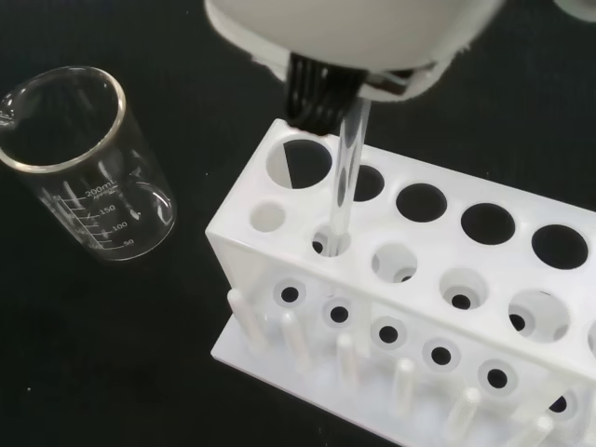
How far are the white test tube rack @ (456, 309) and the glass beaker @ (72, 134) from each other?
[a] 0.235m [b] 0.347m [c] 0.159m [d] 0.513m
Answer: a
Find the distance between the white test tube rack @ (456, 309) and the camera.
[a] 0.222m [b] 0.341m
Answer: a
